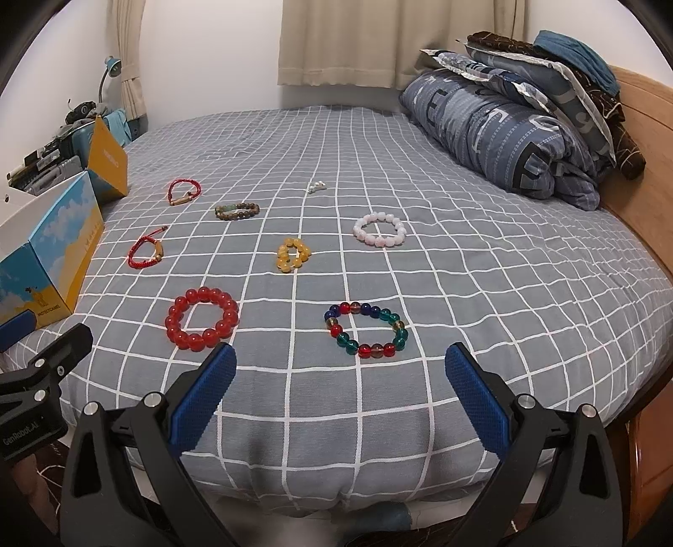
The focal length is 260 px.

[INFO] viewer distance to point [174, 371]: 15.8 cm
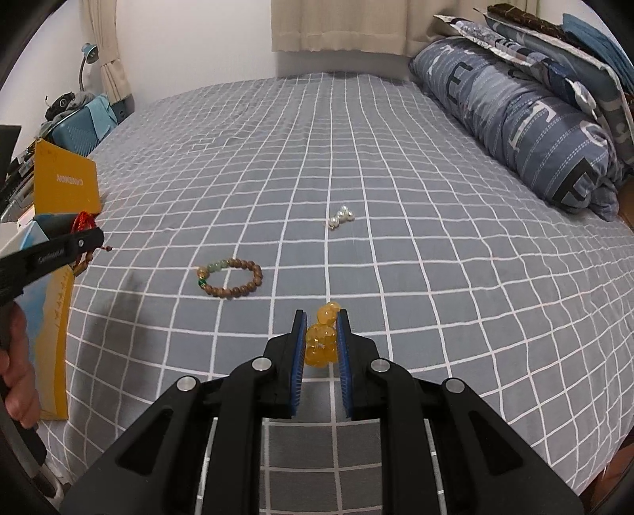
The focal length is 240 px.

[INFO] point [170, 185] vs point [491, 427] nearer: point [491, 427]
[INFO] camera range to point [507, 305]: 20.5 cm
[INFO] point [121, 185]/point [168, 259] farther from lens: point [121, 185]
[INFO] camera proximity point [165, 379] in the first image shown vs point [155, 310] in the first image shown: point [165, 379] in the first image shown
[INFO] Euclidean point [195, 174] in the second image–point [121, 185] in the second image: 23.6 cm
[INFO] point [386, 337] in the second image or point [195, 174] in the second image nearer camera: point [386, 337] in the second image
